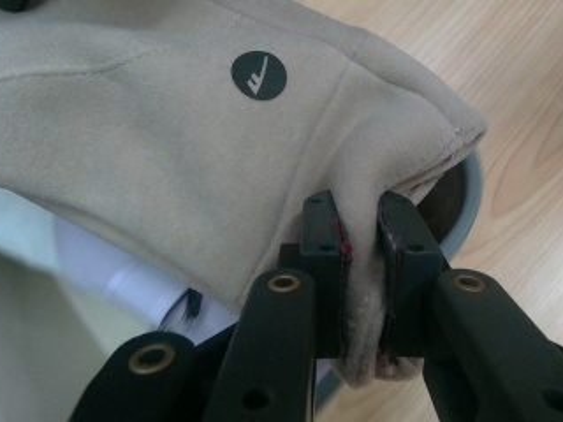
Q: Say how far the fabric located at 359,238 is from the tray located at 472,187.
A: The distance from the fabric located at 359,238 to the tray located at 472,187 is 0.034 m.
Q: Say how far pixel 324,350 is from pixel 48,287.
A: The distance from pixel 324,350 to pixel 48,287 is 0.211 m.
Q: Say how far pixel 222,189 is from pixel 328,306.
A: The distance from pixel 222,189 to pixel 328,306 is 0.059 m.
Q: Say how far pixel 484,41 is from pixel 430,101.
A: The distance from pixel 484,41 to pixel 430,101 is 0.151 m.
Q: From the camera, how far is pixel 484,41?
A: Pixel 484,41 has a depth from the camera of 0.233 m.
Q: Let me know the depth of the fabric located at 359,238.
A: Relative to the camera, the fabric located at 359,238 sits at a depth of 0.093 m.
